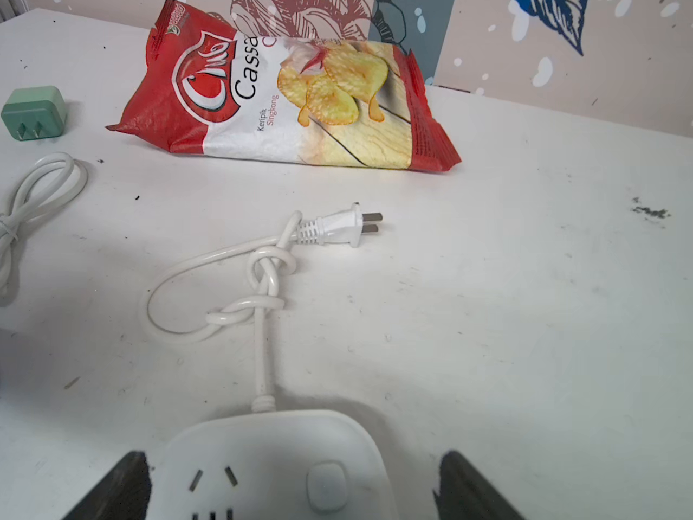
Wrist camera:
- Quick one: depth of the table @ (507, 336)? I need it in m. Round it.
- 0.24m.
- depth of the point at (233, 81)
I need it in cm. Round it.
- 31cm.
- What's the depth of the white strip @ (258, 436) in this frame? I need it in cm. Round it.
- 15cm.
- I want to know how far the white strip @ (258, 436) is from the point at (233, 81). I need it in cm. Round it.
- 27cm.
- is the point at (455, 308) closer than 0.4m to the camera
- Yes.
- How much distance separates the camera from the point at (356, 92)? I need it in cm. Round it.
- 32cm.
